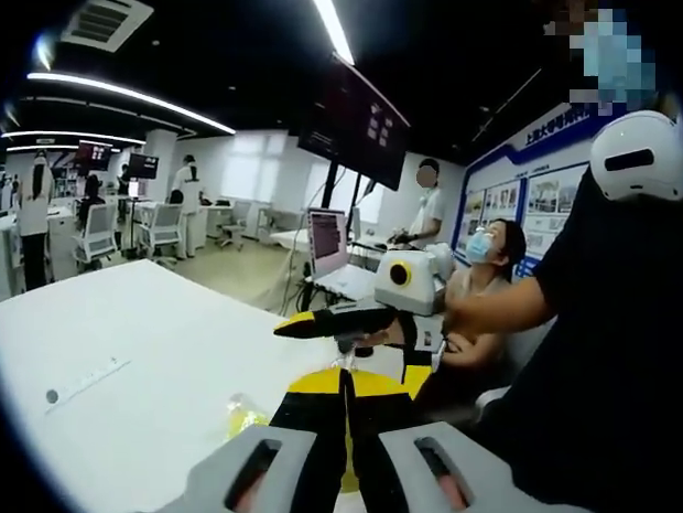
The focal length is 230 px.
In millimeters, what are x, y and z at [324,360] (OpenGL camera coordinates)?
(-44, -263, -551)

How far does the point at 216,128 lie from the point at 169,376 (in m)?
6.55

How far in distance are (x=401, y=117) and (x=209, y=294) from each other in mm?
1080

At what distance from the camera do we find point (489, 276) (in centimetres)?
81.2

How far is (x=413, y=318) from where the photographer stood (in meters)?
0.23

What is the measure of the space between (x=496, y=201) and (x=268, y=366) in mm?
3115

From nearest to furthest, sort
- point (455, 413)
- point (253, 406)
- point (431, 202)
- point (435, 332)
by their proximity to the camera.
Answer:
point (435, 332) → point (253, 406) → point (455, 413) → point (431, 202)

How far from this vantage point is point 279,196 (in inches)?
195.88

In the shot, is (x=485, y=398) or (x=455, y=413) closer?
(x=485, y=398)

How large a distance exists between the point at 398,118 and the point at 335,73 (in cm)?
42.4

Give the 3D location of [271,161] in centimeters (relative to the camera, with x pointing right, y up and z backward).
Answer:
(-162.1, 218.5, -490.8)

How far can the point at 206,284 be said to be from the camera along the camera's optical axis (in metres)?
2.54

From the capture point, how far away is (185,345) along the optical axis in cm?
45.0

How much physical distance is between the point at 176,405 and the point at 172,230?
294.8 centimetres

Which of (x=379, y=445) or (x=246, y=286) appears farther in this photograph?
(x=246, y=286)

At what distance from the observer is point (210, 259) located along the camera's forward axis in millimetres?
3394

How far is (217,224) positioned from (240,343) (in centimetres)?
464.0

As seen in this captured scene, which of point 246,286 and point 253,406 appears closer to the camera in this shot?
point 253,406

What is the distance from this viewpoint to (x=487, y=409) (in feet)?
1.92

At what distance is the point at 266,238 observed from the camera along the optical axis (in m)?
4.96

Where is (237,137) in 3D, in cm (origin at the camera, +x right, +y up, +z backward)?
(-264.1, 300.3, -492.0)

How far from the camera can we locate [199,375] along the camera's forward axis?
1.246 ft

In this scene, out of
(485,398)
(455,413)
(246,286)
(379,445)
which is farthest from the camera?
(246,286)
